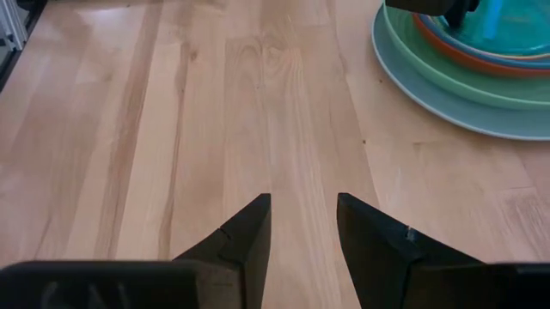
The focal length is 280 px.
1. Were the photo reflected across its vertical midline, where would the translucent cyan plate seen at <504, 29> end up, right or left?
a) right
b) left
b
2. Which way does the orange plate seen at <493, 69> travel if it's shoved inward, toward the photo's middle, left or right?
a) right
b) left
b
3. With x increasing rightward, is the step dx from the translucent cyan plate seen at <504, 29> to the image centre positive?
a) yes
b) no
b
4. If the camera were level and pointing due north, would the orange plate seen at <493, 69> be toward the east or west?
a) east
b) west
a
